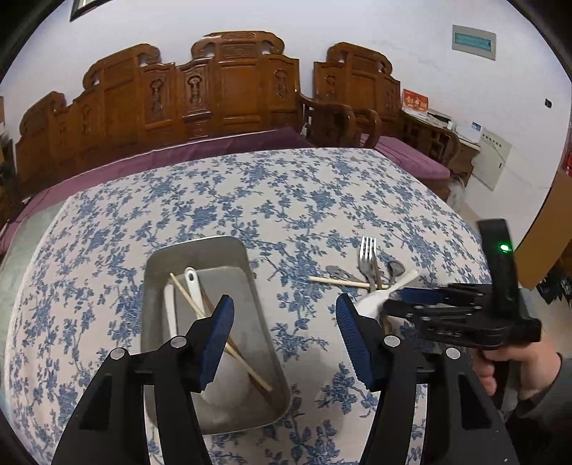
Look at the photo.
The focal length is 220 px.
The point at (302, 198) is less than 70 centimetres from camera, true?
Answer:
yep
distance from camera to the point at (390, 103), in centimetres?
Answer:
about 121.7 centimetres
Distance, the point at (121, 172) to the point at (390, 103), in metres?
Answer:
about 1.722 metres
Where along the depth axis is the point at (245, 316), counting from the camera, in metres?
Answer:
about 0.242 metres
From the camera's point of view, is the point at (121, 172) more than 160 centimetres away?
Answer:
nope
